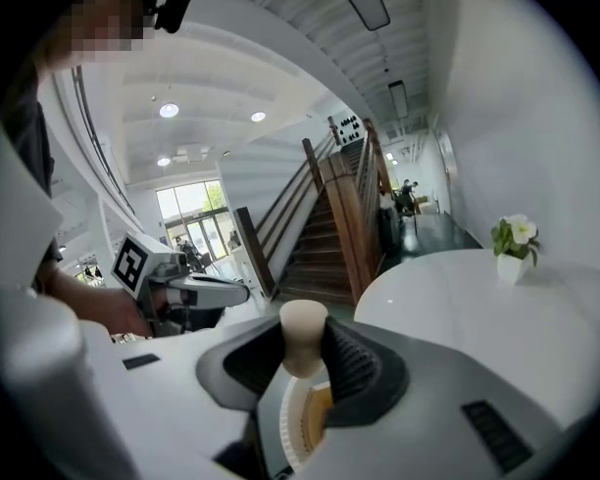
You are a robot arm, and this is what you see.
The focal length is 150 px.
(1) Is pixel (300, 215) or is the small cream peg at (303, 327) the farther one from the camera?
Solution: pixel (300, 215)
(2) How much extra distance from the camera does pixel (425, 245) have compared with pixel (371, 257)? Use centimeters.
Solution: 91
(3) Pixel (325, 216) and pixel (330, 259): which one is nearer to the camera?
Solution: pixel (330, 259)
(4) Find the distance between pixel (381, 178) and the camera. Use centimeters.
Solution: 231
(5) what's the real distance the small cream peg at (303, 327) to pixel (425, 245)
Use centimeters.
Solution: 274
